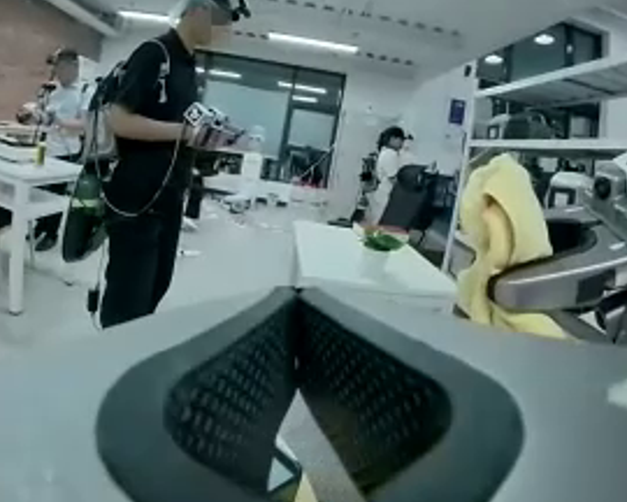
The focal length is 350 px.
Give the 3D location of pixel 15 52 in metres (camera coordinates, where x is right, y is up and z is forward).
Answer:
(-4.004, 2.284, 3.215)

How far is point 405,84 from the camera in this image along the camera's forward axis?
4753 millimetres

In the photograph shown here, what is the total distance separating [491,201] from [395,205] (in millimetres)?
2331

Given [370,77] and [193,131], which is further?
[370,77]

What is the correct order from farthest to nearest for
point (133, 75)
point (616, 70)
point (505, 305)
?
point (616, 70)
point (133, 75)
point (505, 305)

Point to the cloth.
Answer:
[498, 235]

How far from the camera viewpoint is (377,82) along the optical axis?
186.28 inches

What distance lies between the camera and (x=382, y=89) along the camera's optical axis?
4767mm

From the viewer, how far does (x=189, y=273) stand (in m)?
2.900

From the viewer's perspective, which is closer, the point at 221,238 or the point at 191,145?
the point at 191,145

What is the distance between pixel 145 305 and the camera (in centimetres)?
141.1

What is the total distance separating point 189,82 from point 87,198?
62.9 cm

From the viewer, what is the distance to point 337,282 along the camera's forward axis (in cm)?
130.1

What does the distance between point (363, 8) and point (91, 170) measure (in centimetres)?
382.0

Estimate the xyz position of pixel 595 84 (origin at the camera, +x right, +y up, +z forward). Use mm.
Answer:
(1882, 915, 1800)

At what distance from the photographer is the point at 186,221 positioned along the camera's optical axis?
3.919 metres

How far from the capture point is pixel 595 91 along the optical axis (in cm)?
196.2

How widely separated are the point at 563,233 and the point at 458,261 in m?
3.878
